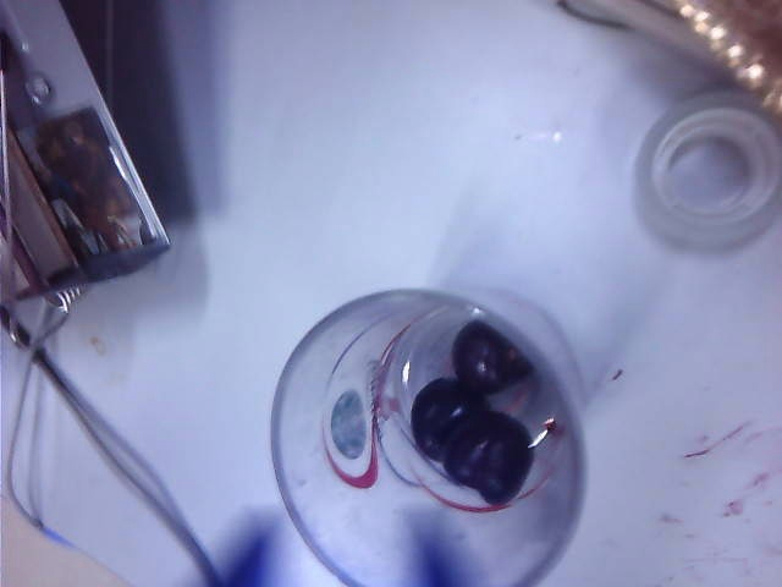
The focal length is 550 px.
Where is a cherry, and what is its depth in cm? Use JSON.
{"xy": [444, 402], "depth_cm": 19.2}
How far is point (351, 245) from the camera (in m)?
0.24
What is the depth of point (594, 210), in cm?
20.2
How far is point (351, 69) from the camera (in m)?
0.23
